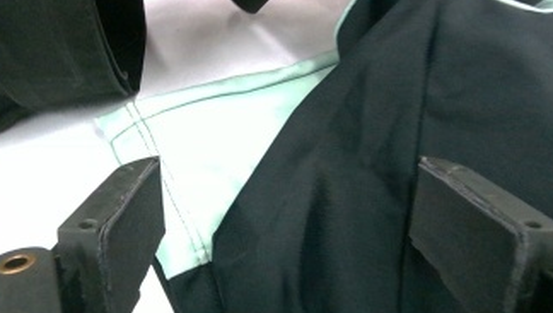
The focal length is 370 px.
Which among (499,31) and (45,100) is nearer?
(499,31)

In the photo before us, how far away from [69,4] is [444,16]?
107mm

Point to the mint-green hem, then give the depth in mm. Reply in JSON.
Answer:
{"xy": [217, 135], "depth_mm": 146}

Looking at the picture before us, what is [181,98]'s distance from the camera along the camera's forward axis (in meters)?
0.154

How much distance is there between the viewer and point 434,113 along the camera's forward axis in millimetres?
105

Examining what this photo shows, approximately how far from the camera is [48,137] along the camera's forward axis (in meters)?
0.143

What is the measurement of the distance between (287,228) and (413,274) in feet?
0.114

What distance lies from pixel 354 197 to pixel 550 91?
55mm

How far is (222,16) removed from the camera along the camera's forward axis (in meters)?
0.186

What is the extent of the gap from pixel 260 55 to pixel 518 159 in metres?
0.112

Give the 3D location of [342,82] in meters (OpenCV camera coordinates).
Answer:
(0.020, -0.023, 0.116)

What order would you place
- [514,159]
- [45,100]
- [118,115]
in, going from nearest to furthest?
[514,159], [45,100], [118,115]

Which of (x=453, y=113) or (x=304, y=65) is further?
(x=304, y=65)

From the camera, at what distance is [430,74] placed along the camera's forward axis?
10.6 cm

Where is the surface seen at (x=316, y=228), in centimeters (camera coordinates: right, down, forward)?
(1.1, 2.1, 10.9)

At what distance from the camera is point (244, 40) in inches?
6.94

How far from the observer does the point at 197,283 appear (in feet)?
0.374

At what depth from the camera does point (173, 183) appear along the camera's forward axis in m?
0.134
